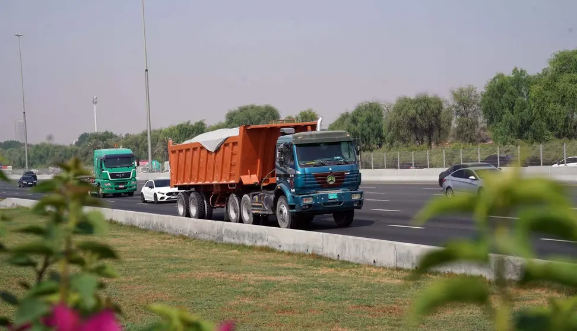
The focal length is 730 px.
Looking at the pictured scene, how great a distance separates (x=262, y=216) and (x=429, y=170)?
26136 millimetres

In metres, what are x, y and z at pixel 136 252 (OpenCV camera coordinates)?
(-3.57, 2.05, 17.28)

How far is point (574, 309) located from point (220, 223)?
1869 centimetres

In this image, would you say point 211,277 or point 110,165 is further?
point 110,165

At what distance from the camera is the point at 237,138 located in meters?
23.3

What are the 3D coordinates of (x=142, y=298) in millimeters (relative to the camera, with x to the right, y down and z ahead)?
(-2132, 1941, 10742)

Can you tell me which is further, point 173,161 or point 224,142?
point 173,161

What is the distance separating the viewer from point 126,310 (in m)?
9.55

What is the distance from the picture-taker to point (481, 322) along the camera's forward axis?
8.55 meters

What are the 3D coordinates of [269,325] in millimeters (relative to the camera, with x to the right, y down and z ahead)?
(-227, 1888, 8633)

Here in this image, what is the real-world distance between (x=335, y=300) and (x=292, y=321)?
1402 mm

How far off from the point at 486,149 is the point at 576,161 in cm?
713

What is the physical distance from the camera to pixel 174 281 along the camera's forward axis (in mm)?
12469

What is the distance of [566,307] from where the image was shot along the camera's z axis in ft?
3.00

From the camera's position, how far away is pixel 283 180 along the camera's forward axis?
853 inches

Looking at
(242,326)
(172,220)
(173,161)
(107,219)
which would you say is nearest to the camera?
(107,219)

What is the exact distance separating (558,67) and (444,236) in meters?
59.7

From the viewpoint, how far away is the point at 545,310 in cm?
92

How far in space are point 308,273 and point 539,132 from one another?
68589mm

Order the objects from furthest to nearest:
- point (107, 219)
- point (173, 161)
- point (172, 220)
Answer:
point (173, 161), point (172, 220), point (107, 219)

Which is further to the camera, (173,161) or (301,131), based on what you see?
(173,161)

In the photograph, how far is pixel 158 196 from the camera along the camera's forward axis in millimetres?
39219

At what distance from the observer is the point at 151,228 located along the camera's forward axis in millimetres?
23469
